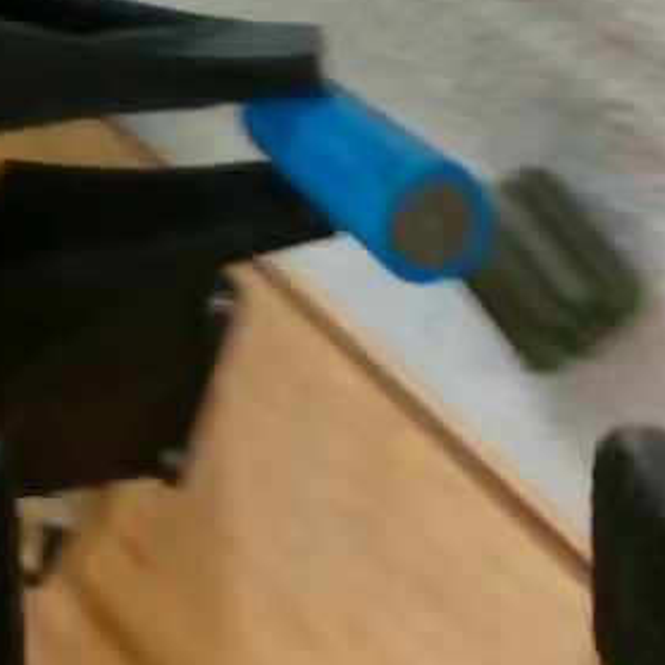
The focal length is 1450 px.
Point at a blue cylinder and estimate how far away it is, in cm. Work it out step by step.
Pixel: (413, 206)
Opposite edges: (334, 223), (407, 131)
Span in pixels = sqrt((407 - 334)**2 + (223 - 131)**2) = 117 px
True span ~ 1.7 cm
Depth = focal length * true span / span in pixels = 1450 * 1.7 / 117 = 21.1 cm
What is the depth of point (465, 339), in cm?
44.0
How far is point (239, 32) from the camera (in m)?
0.242
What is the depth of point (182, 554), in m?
0.555
